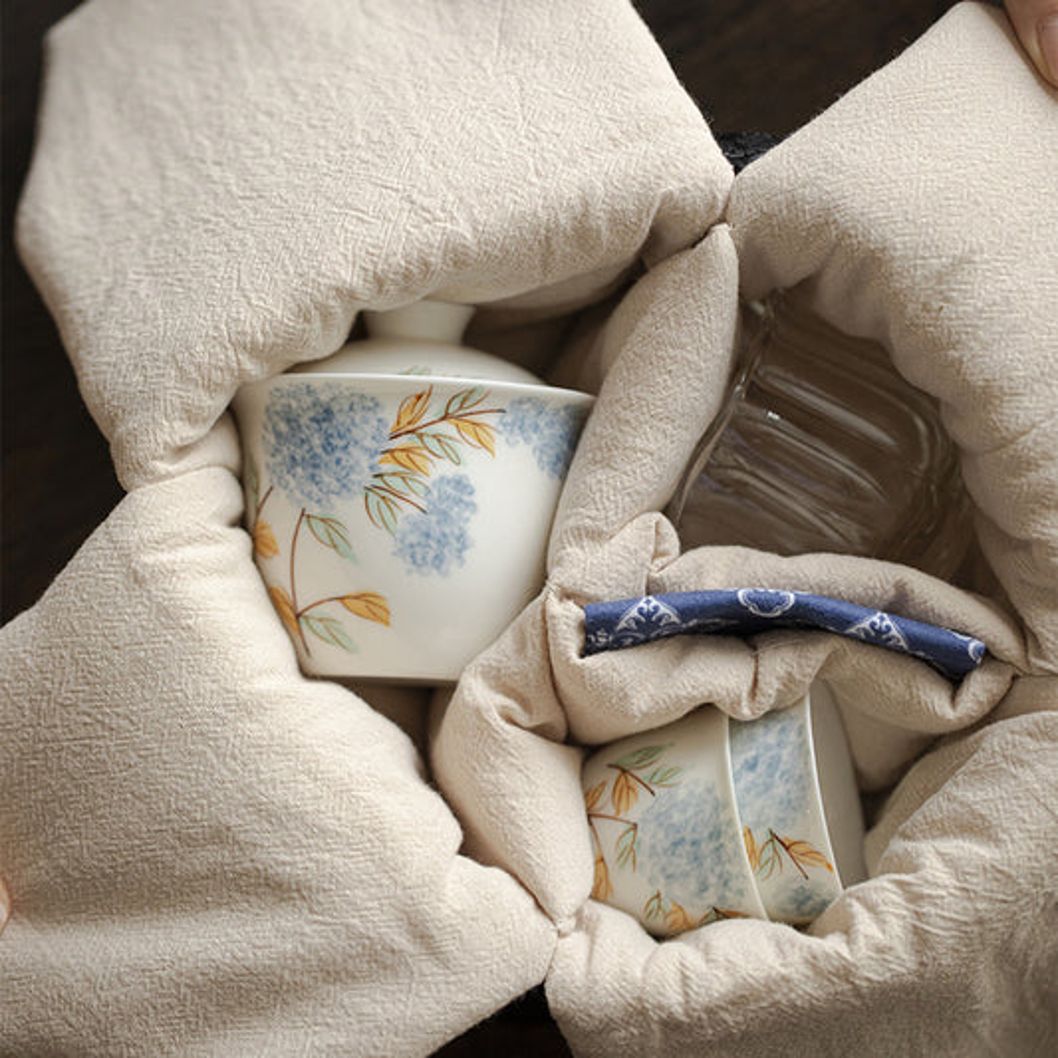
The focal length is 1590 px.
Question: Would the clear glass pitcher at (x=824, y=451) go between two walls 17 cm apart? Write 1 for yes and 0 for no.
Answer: 1

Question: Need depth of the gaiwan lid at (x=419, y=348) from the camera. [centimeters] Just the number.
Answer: 41.3

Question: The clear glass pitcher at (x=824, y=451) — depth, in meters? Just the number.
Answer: 0.441

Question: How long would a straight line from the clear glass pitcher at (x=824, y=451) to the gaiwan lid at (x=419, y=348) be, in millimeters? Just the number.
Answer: 116

